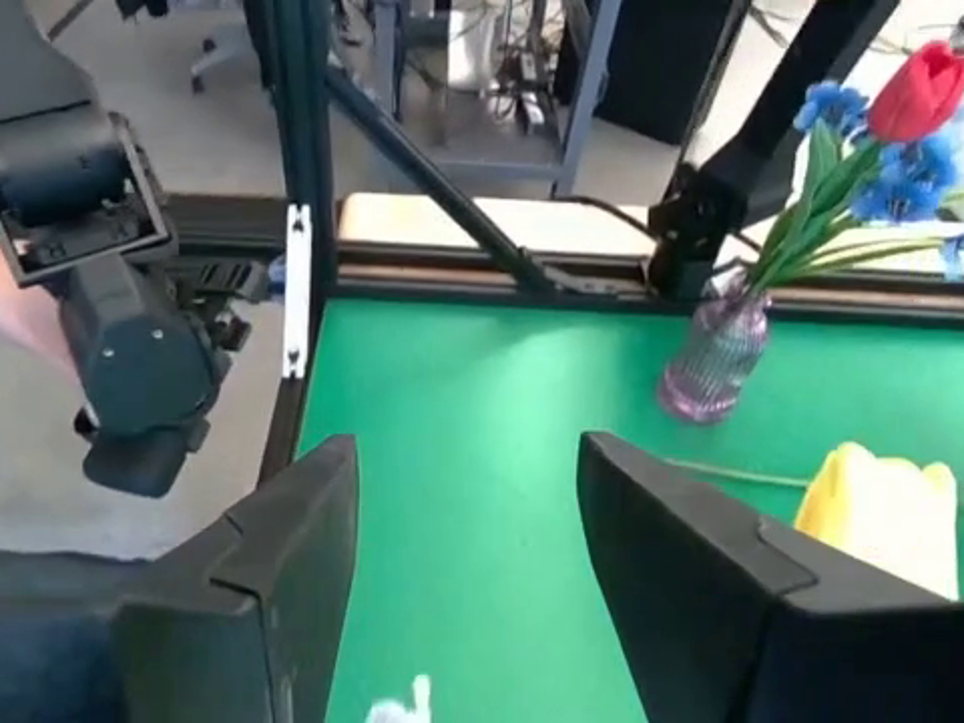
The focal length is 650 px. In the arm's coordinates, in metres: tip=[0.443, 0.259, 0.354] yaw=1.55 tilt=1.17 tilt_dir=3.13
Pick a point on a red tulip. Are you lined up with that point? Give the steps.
Red tulip: at (914, 107)
Spot straight below the gripper: below the image
Gap right in the image ≈ 0.237 m
Gap up in the image ≈ 0.243 m
Image right, in the arm's axes = (cos(yaw), sin(yaw)) = (cos(1.55), sin(1.55)) = (0.021, 1.000)
Image up, in the arm's axes = (-sin(yaw), cos(yaw)) = (-1.000, 0.021)
Move = gap right × image right + gap up × image up = 0.237 × (0.021, 1.000) + 0.243 × (-1.000, 0.021) = (-0.238, 0.242) m
Goal = tip + move = (0.443, 0.259) + (-0.238, 0.242) = (0.205, 0.501) m
Length of the move = √((-0.238)² + 0.242²) = 0.339 m
Lined up (within 0.02 m)? 0.339 ≥ 0.02, so no
